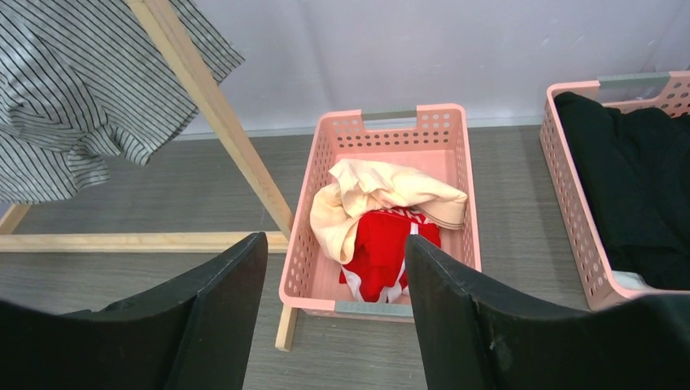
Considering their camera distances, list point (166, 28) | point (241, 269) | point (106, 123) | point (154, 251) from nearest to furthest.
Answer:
1. point (241, 269)
2. point (166, 28)
3. point (106, 123)
4. point (154, 251)

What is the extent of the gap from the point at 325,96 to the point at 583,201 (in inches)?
16.02

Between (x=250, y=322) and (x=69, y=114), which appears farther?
(x=69, y=114)

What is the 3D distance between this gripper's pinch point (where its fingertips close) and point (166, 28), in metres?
0.187

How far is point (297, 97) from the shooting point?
24.22 inches

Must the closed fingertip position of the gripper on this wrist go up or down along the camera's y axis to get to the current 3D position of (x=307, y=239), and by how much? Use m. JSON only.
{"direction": "down", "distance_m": 0.033}

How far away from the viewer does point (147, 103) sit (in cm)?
34.7

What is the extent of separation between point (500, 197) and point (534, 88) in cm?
18.8

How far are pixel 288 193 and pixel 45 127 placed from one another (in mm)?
316

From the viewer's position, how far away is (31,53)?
27.4 cm

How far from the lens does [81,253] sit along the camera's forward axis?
58.6cm

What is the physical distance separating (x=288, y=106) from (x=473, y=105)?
1.039 feet

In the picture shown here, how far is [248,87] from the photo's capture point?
2.004ft

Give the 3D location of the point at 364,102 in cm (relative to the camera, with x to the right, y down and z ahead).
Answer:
(4.0, -16.6, 60.2)

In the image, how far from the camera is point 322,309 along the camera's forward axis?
14.15 inches

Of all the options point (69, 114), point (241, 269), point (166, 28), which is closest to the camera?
point (241, 269)

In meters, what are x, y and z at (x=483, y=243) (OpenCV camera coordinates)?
(0.184, 0.056, 0.451)

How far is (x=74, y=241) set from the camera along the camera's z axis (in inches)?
21.88

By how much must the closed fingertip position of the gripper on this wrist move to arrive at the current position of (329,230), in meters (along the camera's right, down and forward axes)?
(-0.011, 0.018, 0.263)

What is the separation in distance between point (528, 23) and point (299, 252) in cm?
41.7

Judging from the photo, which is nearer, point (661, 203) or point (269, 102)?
point (661, 203)

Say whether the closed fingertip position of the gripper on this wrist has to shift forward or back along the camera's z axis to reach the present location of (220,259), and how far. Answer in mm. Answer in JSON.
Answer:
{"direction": "back", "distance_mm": 40}

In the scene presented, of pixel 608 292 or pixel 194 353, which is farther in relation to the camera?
pixel 608 292

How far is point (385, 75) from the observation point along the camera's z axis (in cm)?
55.0

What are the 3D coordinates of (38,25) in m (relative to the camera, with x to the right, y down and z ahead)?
(-0.232, -0.134, 0.268)

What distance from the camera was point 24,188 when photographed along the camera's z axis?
353mm

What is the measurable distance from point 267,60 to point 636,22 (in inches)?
19.80
